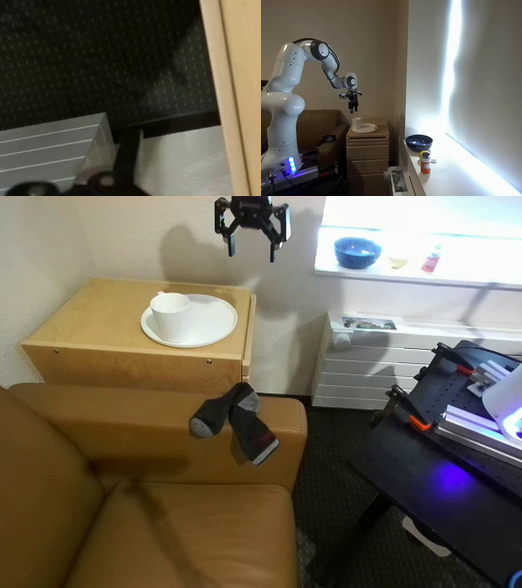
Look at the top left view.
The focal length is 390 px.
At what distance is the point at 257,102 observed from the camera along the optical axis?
379 millimetres

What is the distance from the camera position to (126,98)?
1.225m

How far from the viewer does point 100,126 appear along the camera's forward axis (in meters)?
1.016

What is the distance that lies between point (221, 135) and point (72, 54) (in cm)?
49.9

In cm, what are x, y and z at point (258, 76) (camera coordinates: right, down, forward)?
(12.4, -2.1, 36.9)

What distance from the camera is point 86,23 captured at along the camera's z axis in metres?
1.159

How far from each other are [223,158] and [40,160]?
0.428m

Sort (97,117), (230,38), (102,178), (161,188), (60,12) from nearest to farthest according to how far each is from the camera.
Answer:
1. (102,178)
2. (230,38)
3. (161,188)
4. (97,117)
5. (60,12)

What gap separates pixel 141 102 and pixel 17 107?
39.1cm

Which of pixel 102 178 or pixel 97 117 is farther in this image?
pixel 97 117

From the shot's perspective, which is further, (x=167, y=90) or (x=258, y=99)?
(x=167, y=90)

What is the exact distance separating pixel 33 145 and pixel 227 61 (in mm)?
707

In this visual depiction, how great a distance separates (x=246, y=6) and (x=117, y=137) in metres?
0.902

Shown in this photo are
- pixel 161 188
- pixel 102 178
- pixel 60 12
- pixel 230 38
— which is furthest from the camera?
pixel 60 12

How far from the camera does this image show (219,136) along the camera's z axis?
3.479 feet

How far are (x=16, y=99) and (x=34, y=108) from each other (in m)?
0.061

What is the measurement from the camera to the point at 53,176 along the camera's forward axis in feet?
2.678

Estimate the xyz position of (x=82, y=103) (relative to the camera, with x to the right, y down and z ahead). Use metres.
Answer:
(-0.146, 0.017, 1.254)

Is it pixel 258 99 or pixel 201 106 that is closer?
pixel 258 99

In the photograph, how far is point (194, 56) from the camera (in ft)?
3.756

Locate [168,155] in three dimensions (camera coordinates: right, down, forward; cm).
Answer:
(10.2, 15.2, 104.2)

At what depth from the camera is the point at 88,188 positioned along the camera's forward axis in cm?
11.5

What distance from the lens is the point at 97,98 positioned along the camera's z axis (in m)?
1.241
